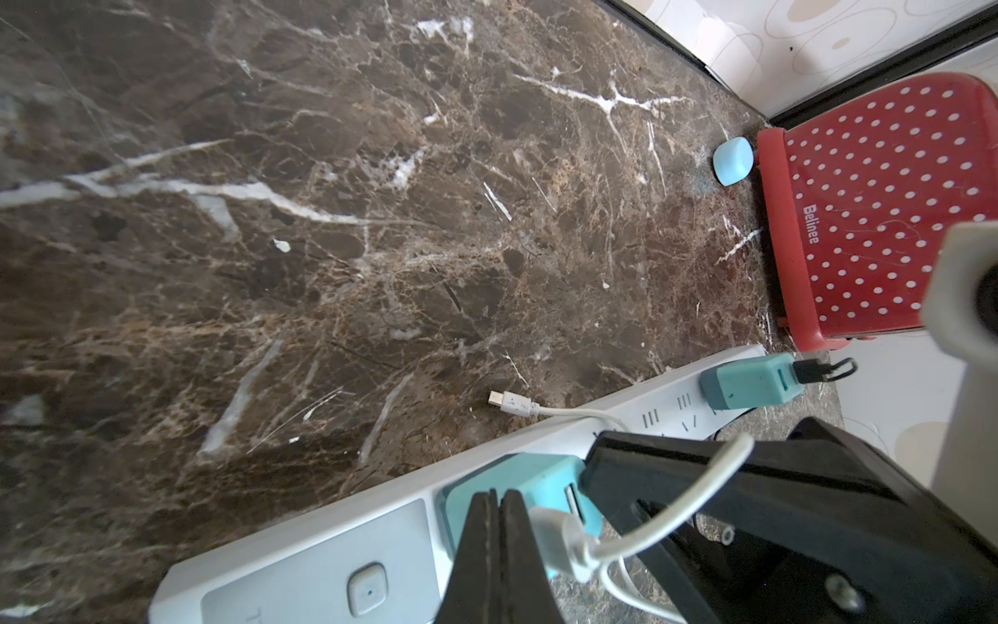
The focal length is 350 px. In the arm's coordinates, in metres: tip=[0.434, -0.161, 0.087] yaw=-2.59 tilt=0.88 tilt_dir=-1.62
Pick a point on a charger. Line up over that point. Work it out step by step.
Charger: pixel (540, 473)
Spot straight below the gripper: (410, 470)
Gap right in the image ≈ 0.024 m
Gap up in the image ≈ 0.005 m
Image right, in the arm's axes = (cos(yaw), sin(yaw)) = (cos(-2.59), sin(-2.59)) = (-0.852, -0.524)
Image up, in the arm's axes = (-sin(yaw), cos(yaw)) = (0.524, -0.852)
Move = gap right × image right + gap up × image up = 0.024 × (-0.852, -0.524) + 0.005 × (0.524, -0.852) = (-0.018, -0.017) m
New position = tip + move = (0.434, -0.161) + (-0.018, -0.017) = (0.416, -0.178) m
Length of the move = √((-0.018)² + (-0.017)²) = 0.025 m
Lined up to begin with (within 0.02 m)? 0.025 ≥ 0.02, so no
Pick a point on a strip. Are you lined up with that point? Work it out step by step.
Strip: pixel (323, 555)
Spot straight below the gripper: (410, 470)
Gap right in the image ≈ -0.034 m
Gap up in the image ≈ -0.017 m
Image right, in the arm's axes = (cos(yaw), sin(yaw)) = (cos(-2.59), sin(-2.59)) = (-0.852, -0.524)
Image up, in the arm's axes = (-sin(yaw), cos(yaw)) = (0.524, -0.852)
Move = gap right × image right + gap up × image up = -0.034 × (-0.852, -0.524) + (-0.017) × (0.524, -0.852) = (0.020, 0.032) m
New position = tip + move = (0.434, -0.161) + (0.020, 0.032) = (0.454, -0.129) m
Length of the move = √(0.020² + 0.032²) = 0.038 m
Lined up (within 0.02 m)? 0.038 ≥ 0.02, so no
